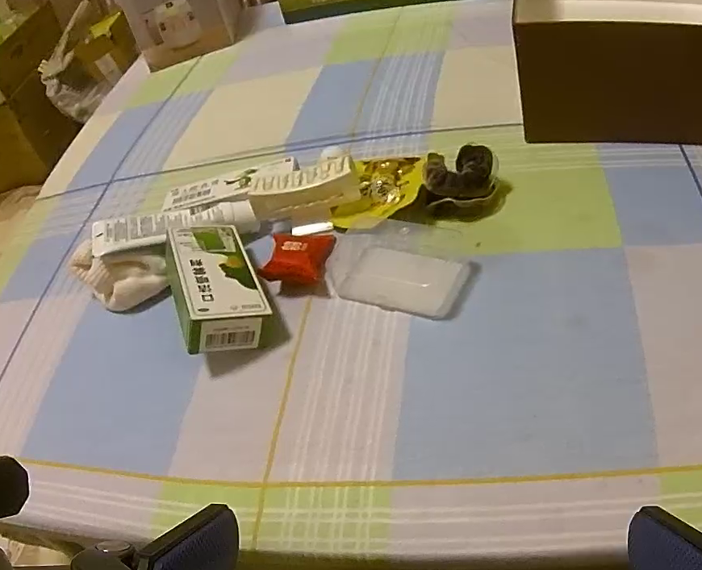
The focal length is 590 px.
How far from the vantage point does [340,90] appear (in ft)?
2.13

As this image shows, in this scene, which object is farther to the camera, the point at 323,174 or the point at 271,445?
the point at 323,174

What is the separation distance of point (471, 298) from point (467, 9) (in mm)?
513

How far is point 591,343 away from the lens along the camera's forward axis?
1.136 ft

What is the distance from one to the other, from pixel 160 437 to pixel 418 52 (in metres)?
0.51

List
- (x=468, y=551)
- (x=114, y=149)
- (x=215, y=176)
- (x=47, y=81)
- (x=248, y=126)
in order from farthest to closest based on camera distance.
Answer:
(x=47, y=81), (x=114, y=149), (x=248, y=126), (x=215, y=176), (x=468, y=551)

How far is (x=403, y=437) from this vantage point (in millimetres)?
336

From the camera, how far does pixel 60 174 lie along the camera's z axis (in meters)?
0.71

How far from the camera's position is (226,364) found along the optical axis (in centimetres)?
41.0

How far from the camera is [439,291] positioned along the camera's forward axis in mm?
406

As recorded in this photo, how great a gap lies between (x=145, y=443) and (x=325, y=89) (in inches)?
17.28

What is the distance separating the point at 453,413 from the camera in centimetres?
33.8

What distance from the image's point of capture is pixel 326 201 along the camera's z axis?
475 millimetres

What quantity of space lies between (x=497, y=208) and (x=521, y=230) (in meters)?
0.03

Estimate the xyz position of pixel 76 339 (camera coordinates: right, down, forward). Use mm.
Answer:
(-236, 39, 479)

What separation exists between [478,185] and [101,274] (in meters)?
0.30

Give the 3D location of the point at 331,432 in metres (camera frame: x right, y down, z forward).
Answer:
(-0.012, 0.087, 0.351)

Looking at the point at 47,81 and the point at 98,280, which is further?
the point at 47,81

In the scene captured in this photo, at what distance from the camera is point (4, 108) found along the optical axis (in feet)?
3.99

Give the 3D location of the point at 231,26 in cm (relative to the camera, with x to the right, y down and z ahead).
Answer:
(-18.3, -38.3, 82.6)

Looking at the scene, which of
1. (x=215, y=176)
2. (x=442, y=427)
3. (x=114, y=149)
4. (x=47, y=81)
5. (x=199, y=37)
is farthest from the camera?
(x=47, y=81)

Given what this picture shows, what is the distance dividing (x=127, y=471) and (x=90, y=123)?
0.59 metres

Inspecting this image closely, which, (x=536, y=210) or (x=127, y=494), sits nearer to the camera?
(x=127, y=494)
